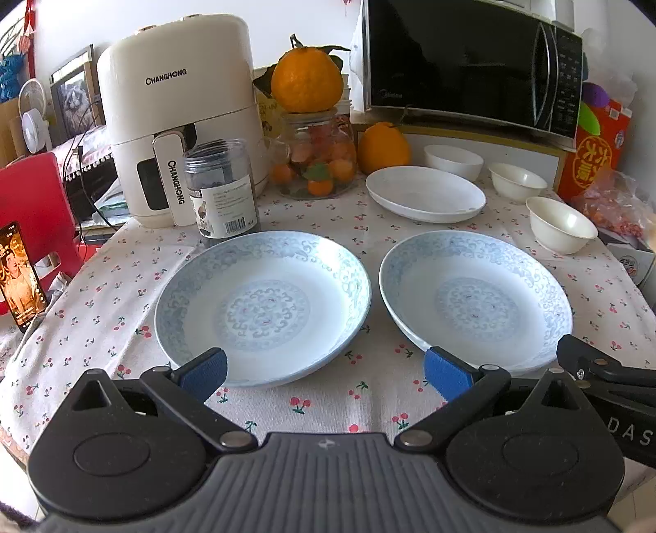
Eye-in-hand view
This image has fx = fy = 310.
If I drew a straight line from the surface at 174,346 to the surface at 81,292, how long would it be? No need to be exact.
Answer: 22 centimetres
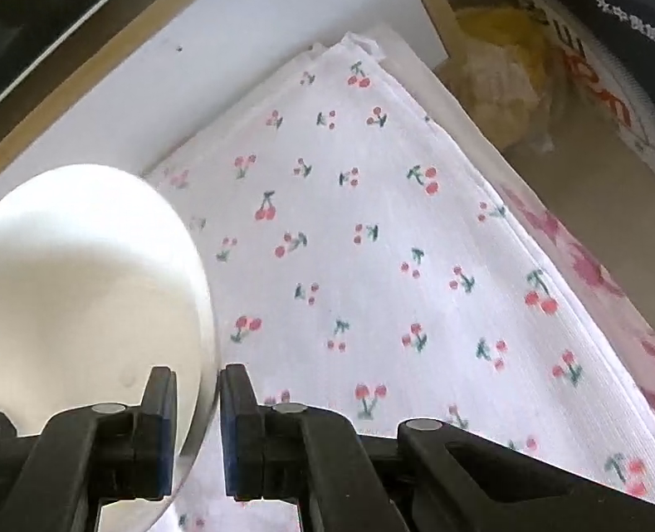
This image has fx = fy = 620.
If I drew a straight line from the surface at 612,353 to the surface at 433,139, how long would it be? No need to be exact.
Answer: 13 centimetres
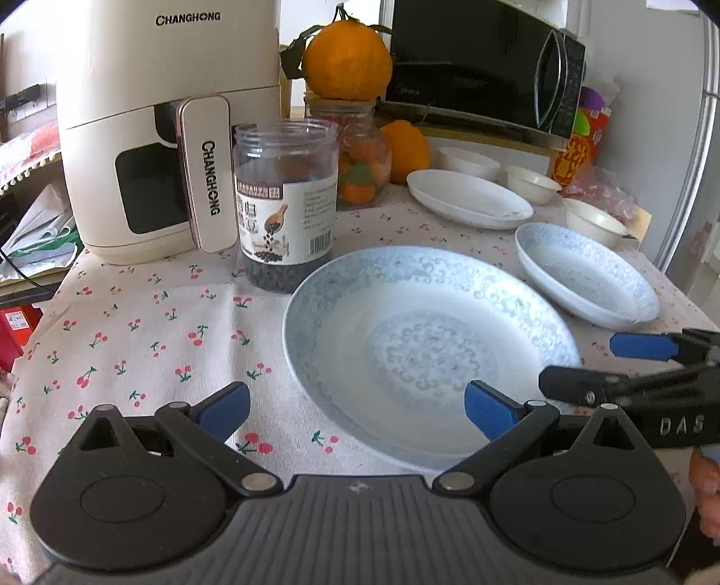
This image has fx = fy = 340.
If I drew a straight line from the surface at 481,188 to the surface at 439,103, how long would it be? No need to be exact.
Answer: 16 centimetres
